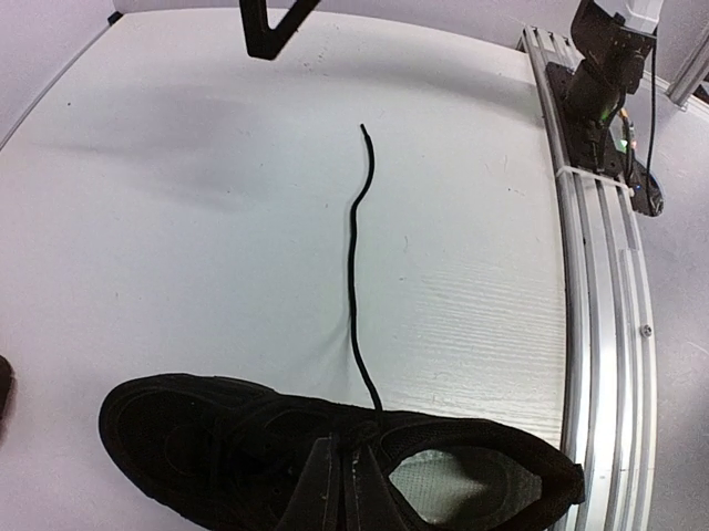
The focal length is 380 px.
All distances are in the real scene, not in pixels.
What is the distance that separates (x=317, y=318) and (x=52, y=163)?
1.208 ft

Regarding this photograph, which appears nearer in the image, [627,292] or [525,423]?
[525,423]

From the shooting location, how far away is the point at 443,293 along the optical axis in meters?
0.288

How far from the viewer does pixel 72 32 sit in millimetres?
467

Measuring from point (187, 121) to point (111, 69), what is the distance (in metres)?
0.217

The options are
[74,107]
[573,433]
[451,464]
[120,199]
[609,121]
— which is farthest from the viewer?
[74,107]

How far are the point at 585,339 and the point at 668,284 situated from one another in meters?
0.138

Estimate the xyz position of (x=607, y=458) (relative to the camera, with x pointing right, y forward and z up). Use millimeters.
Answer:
(204, 215, -155)

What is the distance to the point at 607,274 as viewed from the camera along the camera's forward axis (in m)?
0.288

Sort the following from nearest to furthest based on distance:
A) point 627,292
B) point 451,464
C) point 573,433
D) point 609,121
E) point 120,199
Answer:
point 451,464, point 573,433, point 627,292, point 120,199, point 609,121

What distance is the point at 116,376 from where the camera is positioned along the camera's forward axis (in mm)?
245

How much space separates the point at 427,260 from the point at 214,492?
22.7 cm

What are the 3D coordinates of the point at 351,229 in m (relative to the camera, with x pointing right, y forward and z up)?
(0.006, 0.312, 0.024)

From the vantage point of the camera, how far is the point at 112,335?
0.260 metres

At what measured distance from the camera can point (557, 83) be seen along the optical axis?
15.94 inches

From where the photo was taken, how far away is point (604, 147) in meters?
0.345

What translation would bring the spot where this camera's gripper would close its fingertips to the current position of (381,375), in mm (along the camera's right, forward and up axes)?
(25, 163, -31)

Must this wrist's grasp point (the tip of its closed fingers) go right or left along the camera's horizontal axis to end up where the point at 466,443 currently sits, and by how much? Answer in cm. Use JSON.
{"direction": "right", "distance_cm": 5.8}

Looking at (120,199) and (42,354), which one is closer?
(42,354)

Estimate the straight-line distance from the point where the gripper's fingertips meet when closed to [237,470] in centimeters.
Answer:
9.9

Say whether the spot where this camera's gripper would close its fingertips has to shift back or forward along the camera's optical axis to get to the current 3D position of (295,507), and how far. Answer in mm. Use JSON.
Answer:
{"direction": "back", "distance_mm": 33}

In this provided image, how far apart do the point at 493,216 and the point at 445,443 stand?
0.739ft

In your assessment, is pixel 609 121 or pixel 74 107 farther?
pixel 74 107

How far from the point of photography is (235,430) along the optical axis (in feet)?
0.558

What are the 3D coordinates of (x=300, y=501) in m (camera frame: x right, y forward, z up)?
(-0.009, 0.063, -0.047)

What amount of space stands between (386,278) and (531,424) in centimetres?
16.1

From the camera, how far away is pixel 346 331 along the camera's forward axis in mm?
272
